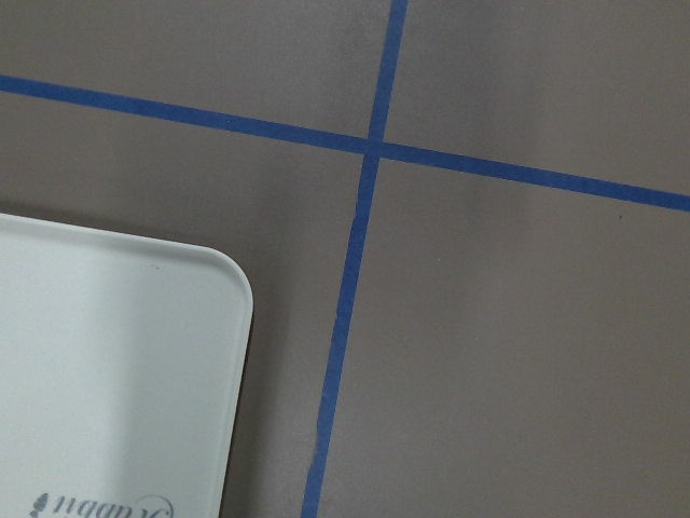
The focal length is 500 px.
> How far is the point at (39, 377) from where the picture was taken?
It's 303 millimeters away.
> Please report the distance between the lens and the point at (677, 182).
Close to 314 millimeters.
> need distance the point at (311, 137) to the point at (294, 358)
About 138 millimeters apart.
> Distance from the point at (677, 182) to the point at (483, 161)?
The distance is about 125 millimeters.
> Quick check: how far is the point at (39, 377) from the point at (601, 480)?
Approximately 356 millimeters.
